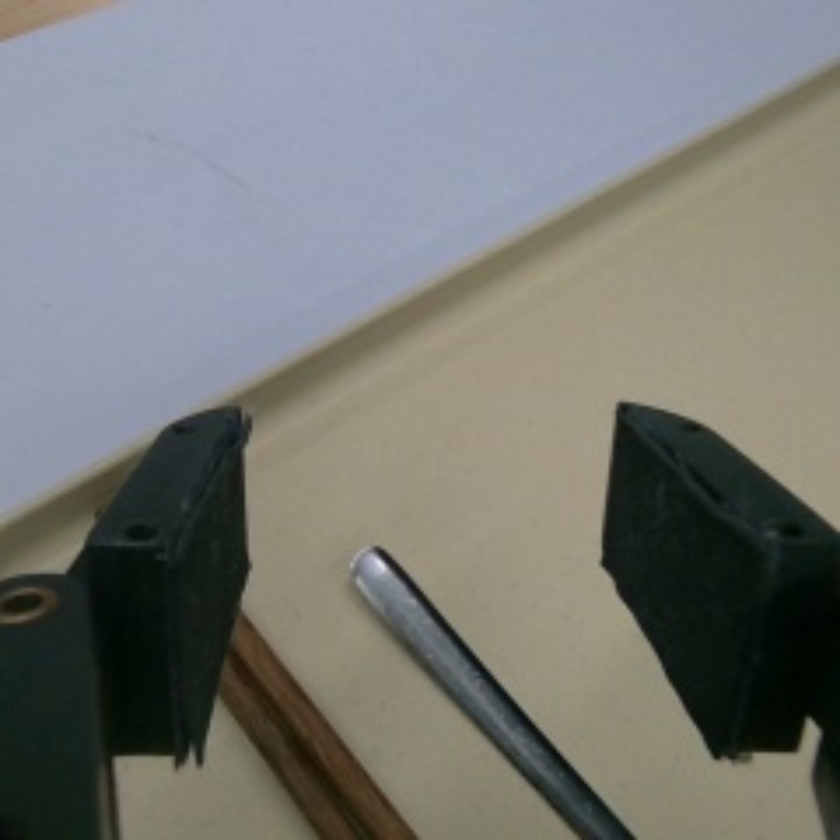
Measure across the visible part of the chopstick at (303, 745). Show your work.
True size ≈ 1.3 cm
Opposite edges: (272, 769), (331, 725)
Size in pixels = sqrt((331 - 272)^2 + (769 - 725)^2) = 74 px
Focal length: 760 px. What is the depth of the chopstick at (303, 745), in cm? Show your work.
Depth = focal length * true size / size in pixels = 760 * 1.3 / 74 = 13.4 cm
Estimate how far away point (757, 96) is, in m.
0.28
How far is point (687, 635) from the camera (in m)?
0.08
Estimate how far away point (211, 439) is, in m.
0.09
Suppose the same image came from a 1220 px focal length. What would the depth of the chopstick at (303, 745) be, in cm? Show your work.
Depth = focal length * true size / size in pixels = 1220 * 1.3 / 74 = 21.4 cm
